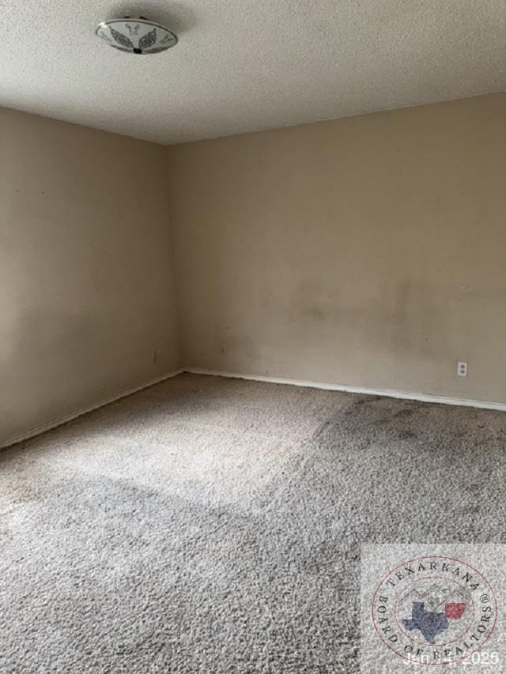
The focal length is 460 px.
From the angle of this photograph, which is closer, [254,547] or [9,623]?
[9,623]

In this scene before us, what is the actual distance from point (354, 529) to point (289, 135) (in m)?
3.13

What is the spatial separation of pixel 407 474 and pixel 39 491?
2.04m

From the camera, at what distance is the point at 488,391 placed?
138 inches

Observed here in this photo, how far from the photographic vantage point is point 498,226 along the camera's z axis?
3.29m

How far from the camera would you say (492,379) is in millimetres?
3490

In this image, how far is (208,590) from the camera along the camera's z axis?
1.79 meters

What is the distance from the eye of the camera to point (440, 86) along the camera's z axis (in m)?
2.96

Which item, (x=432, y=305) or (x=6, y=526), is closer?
(x=6, y=526)

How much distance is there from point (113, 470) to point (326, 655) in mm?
1695

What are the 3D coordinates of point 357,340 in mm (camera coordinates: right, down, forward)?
(893, 27, 3949)

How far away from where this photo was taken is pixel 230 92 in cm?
293

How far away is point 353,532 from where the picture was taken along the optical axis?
2090 millimetres

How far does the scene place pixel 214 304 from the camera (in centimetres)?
456

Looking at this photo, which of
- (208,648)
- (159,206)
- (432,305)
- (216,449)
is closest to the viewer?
(208,648)

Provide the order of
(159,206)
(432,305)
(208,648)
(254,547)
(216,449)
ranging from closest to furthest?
1. (208,648)
2. (254,547)
3. (216,449)
4. (432,305)
5. (159,206)

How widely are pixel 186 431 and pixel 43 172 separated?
212 cm

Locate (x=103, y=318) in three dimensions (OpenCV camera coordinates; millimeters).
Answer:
(-1265, -154, 3914)

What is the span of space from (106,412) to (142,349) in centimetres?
79

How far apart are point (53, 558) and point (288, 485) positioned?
1.18m

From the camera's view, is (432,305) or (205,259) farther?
(205,259)

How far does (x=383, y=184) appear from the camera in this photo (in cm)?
361

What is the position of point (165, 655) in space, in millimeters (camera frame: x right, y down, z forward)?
(-286, 1045, 1520)
